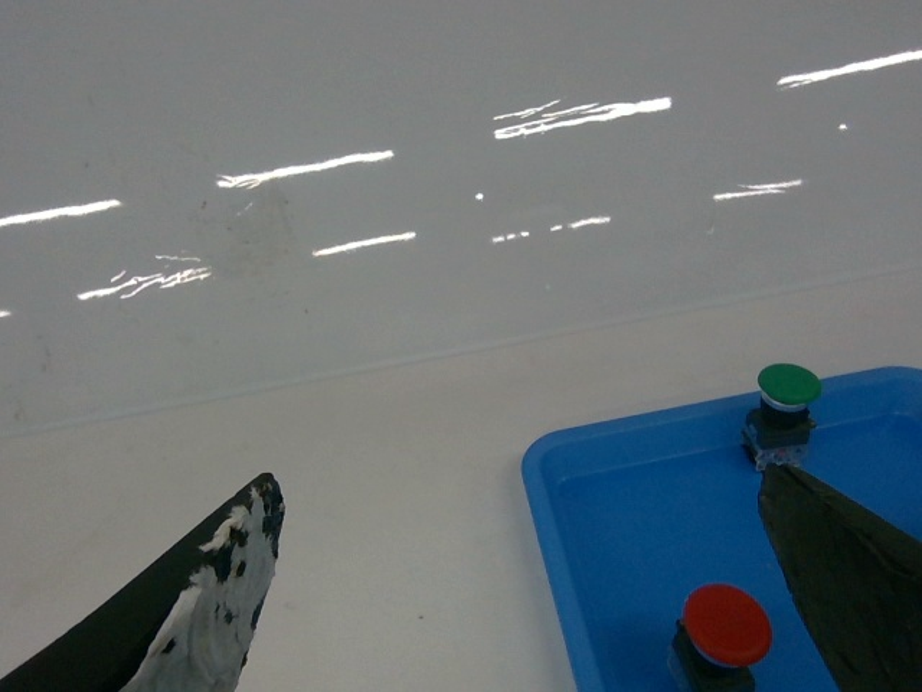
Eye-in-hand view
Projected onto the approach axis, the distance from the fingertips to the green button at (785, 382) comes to 251 mm.
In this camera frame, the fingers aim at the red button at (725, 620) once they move down.
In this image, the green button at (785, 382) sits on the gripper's right.
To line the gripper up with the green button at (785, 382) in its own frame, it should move 202 mm right and 141 mm down.
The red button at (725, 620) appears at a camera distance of 269 mm.
